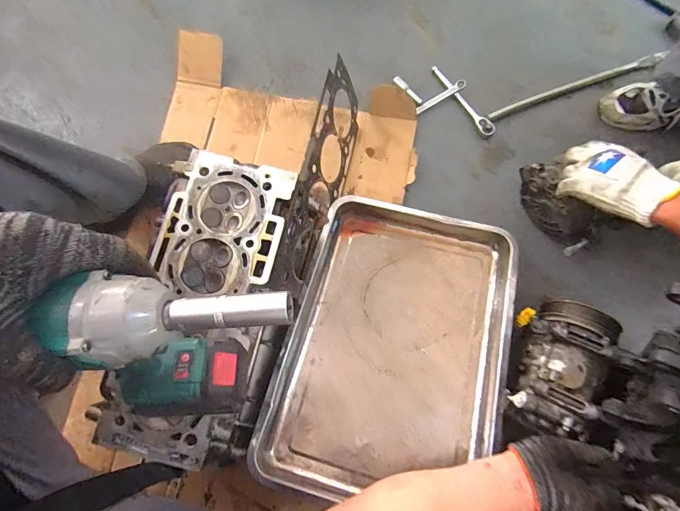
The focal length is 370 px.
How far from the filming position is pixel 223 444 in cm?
54.9

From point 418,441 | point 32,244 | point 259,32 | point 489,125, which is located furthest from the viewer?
point 259,32

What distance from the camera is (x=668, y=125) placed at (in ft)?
2.504

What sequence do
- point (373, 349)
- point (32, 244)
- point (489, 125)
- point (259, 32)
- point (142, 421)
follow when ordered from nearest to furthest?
point (32, 244) → point (142, 421) → point (373, 349) → point (489, 125) → point (259, 32)

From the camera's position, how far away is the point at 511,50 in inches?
32.61

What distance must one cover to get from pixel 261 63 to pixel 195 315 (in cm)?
74.3

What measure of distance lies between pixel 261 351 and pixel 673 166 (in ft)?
2.554

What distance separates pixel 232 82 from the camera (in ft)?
2.714

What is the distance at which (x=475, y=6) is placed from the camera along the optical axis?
0.853 m

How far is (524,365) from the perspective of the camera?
1.976ft

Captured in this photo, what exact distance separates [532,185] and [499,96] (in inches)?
10.09

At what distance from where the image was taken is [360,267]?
2.330 feet

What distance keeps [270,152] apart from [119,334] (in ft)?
2.054

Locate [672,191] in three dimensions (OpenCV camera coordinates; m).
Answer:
(0.433, -0.083, 0.487)

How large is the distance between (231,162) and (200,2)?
55.6 cm

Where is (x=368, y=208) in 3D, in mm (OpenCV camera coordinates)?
(56, -91, 723)

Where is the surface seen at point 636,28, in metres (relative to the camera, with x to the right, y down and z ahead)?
(0.669, -0.513, 0.844)

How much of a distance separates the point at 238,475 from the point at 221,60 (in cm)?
81.2

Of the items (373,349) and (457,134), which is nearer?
(373,349)

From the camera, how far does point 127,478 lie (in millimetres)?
421

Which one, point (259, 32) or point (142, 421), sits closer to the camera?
point (142, 421)

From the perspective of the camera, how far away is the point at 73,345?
0.732 feet

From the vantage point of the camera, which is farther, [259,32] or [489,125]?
[259,32]
